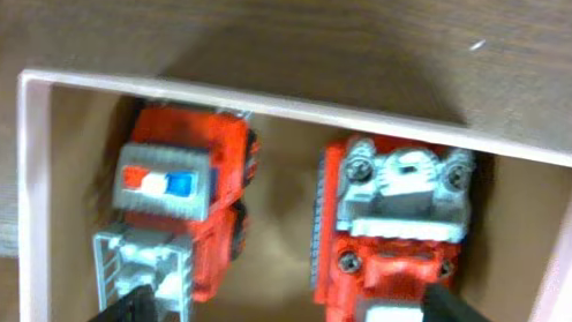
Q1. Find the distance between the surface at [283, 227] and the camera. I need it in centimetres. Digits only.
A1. 22.8

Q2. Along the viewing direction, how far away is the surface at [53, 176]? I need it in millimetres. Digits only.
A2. 134

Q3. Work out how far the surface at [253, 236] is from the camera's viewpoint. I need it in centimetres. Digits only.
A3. 22.9

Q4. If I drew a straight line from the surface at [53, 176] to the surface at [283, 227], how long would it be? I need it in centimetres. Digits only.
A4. 13.0

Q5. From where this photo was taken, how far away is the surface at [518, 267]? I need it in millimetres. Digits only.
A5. 143

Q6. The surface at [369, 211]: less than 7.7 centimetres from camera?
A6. No.

